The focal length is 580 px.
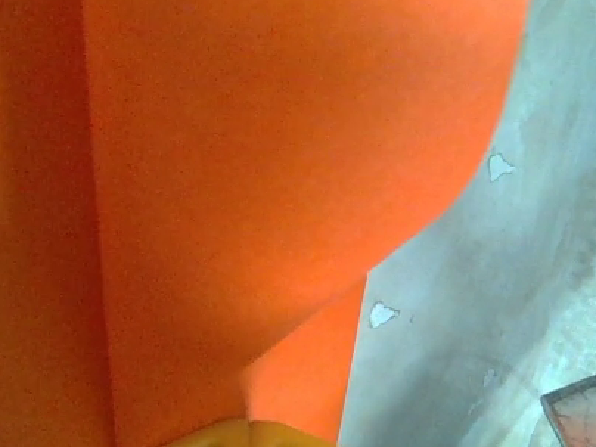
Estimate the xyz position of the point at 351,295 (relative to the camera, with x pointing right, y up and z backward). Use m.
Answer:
(0.010, -0.013, -0.106)

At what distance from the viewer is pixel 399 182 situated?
0.355ft

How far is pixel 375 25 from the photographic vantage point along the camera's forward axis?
91 mm

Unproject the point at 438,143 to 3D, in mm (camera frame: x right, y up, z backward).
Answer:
(27, 15, -116)

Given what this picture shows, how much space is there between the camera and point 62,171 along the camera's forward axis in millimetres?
59

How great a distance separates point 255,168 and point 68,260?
0.029 meters

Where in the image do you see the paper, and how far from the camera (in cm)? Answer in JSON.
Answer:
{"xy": [269, 102], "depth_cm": 7.8}

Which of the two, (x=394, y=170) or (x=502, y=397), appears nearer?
(x=394, y=170)

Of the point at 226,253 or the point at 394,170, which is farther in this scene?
the point at 394,170

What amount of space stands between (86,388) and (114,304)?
0.011m

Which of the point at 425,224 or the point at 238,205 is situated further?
the point at 425,224

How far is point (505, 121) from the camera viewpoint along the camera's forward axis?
0.143 metres

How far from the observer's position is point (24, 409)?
6.1 cm

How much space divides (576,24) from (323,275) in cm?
11.4

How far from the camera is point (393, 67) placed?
0.320 feet

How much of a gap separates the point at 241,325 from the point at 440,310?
7.1cm

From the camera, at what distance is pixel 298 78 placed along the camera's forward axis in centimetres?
8.1

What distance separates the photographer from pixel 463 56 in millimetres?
115
